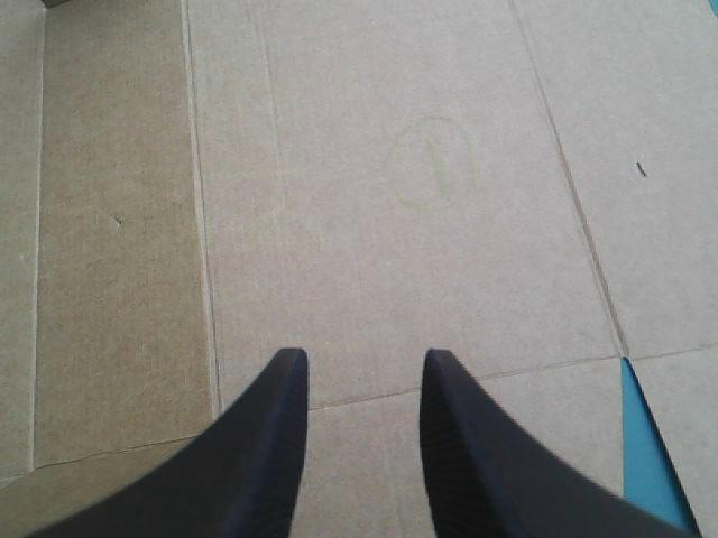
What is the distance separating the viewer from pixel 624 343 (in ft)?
0.817

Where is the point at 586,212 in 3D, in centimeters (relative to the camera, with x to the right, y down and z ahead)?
(11.1, -1.5, 27.1)

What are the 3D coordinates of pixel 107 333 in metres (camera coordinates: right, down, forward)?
(-0.123, 0.044, 0.273)

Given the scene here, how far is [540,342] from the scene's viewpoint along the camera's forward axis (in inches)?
9.94

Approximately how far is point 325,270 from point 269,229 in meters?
0.038

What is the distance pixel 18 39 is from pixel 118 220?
0.149 m

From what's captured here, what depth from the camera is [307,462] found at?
0.243 m

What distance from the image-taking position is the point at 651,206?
0.270m

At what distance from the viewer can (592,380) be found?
9.64 inches

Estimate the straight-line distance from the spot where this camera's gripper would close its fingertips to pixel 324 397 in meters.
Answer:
0.138

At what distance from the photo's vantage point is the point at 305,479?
24.0 centimetres

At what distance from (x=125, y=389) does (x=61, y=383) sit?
0.032m

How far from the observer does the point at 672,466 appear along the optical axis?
23.1 cm

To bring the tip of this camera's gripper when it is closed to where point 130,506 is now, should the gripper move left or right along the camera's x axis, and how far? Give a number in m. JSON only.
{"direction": "left", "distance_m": 0.027}

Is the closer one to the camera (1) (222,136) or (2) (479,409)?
(2) (479,409)

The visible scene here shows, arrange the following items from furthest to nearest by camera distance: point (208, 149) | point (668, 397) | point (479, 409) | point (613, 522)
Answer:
point (208, 149)
point (668, 397)
point (479, 409)
point (613, 522)

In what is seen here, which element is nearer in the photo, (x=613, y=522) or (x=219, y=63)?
(x=613, y=522)

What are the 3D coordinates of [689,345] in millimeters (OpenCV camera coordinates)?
(146, 45, 246)

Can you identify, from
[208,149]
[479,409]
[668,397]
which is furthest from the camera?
[208,149]

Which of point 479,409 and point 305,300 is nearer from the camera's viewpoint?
point 479,409

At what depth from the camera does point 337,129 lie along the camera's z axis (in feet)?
0.992

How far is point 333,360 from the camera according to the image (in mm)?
259

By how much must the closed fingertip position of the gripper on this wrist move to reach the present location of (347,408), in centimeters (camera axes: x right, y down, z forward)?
(-0.6, 4.2, 12.7)

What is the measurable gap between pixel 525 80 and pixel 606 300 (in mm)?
124

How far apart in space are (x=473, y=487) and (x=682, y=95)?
0.924ft

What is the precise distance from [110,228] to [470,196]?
0.618ft

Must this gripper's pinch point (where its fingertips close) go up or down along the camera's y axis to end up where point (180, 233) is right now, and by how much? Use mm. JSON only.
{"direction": "up", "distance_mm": 37}
